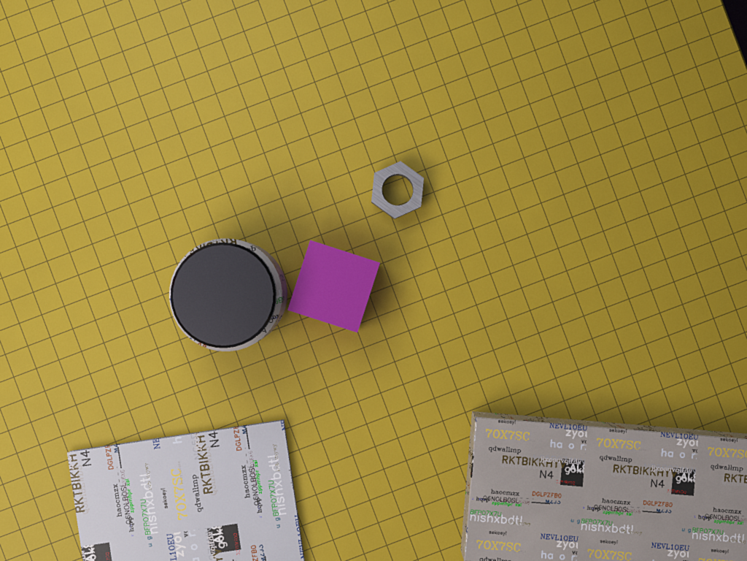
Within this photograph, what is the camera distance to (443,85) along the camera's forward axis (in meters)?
1.20

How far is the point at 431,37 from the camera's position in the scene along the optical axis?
1.20 m

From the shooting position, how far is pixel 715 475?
115.1cm

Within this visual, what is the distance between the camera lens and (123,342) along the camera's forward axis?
1198mm

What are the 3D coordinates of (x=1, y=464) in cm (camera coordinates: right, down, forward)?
(-29.2, 14.4, 119.8)

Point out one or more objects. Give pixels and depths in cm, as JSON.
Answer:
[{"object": "block", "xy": [333, 286], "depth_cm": 114.3}]

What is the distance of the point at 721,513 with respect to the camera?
1.15m

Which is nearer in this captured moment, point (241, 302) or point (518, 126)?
point (241, 302)

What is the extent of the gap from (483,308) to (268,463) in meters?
0.21

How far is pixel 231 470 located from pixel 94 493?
108 mm

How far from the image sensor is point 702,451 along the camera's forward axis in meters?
1.15

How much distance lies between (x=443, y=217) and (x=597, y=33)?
0.19m

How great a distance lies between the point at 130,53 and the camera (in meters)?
1.20

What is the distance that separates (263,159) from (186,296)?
15.0 centimetres

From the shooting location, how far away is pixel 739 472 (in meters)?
1.15

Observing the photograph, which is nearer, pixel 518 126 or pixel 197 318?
pixel 197 318

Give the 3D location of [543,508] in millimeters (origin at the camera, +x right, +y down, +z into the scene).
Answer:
(129, 172, 1151)

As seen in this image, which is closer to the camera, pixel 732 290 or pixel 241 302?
pixel 241 302
